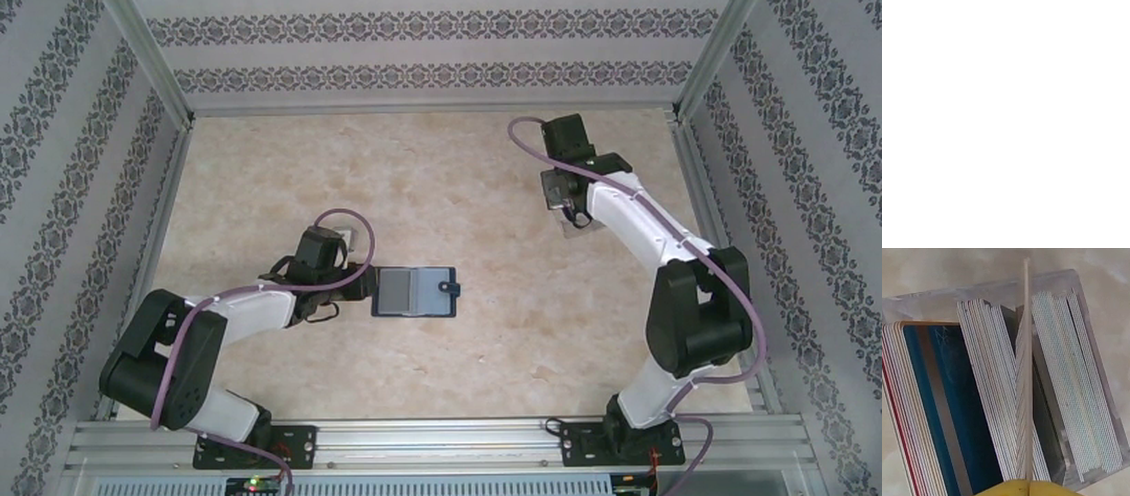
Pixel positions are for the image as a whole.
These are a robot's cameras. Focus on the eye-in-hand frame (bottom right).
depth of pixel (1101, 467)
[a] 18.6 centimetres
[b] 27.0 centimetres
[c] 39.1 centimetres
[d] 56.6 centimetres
[a]
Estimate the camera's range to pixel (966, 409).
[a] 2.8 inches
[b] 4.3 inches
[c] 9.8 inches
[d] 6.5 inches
[d]
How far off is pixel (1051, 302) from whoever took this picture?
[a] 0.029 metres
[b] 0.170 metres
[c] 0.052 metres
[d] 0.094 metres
[b]
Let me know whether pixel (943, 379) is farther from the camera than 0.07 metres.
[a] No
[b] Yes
[b]
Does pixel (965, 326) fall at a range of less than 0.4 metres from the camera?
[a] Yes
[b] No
[a]
